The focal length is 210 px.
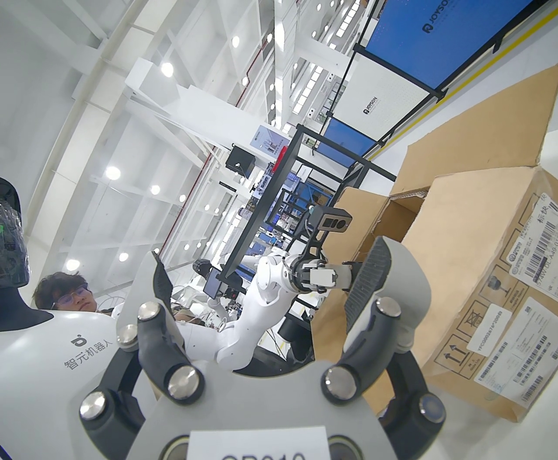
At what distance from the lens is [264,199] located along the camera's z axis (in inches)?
36.49

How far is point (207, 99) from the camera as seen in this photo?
3.681m

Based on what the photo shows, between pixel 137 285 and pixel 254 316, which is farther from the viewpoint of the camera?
pixel 254 316

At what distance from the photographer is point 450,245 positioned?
0.229m

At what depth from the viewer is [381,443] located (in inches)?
1.74

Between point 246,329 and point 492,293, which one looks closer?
point 492,293

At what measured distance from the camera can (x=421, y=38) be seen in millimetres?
1902

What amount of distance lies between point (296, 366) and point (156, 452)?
4.967 ft

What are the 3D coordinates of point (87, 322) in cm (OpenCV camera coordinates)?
(-31.4, 16.3, 34.8)

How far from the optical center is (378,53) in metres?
2.258

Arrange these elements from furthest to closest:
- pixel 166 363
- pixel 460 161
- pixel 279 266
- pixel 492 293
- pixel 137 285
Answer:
pixel 279 266 > pixel 460 161 > pixel 492 293 > pixel 137 285 > pixel 166 363

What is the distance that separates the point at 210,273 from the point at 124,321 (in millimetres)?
1664

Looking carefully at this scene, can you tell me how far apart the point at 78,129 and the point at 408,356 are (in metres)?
5.107

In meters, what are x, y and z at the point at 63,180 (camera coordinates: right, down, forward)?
(-3.645, -0.807, 3.545)

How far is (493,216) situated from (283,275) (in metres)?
0.310

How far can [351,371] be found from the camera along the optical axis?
57 mm

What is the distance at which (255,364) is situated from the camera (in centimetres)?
89.1

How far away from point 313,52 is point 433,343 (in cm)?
649.4

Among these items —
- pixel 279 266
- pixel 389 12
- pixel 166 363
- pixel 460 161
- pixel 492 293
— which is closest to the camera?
pixel 166 363

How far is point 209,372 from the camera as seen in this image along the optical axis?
0.206 ft

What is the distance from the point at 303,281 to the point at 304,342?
3.890 ft

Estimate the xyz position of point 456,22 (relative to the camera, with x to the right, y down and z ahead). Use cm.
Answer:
(166.4, -182.6, 162.3)

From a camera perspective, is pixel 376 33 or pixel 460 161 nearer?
pixel 460 161
